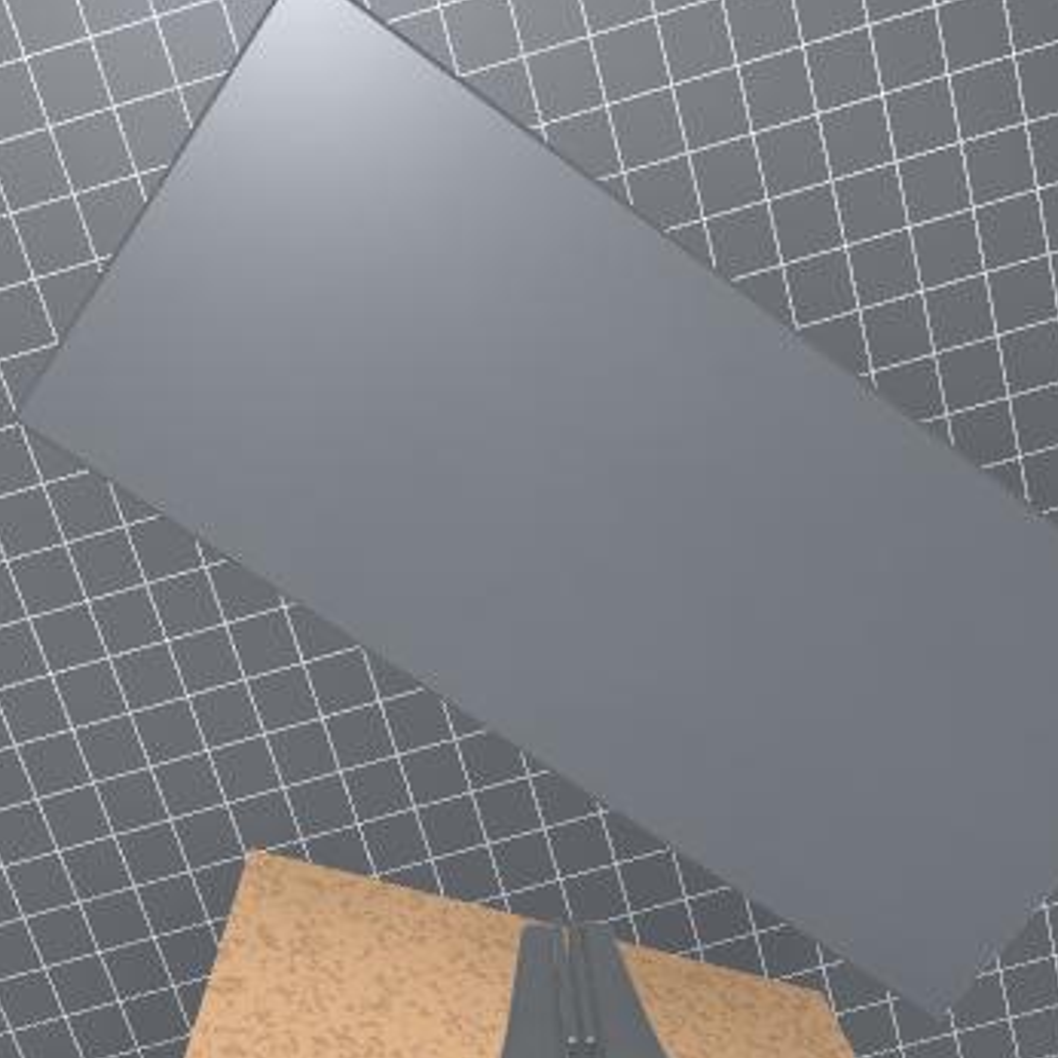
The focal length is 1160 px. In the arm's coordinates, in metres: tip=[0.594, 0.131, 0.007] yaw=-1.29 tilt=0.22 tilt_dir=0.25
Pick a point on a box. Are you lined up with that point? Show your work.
Box: pixel (613, 506)
Going straight down, the gripper lands at: (512, 679)
Gap right in the image ≈ 0.013 m
Gap up in the image ≈ 0.037 m
Image right, in the arm's axes = (cos(yaw), sin(yaw)) = (cos(-1.29), sin(-1.29)) = (0.277, -0.961)
Image up, in the arm's axes = (-sin(yaw), cos(yaw)) = (0.961, 0.277)
Move = gap right × image right + gap up × image up = 0.013 × (0.277, -0.961) + 0.037 × (0.961, 0.277) = (0.039, -0.002) m
Target = tip + move = (0.594, 0.131) + (0.039, -0.002) = (0.633, 0.129) m
Length of the move = √(0.039² + (-0.002)²) = 0.039 m
Lined up (within 0.02 m)? 0.039 ≥ 0.02, so no
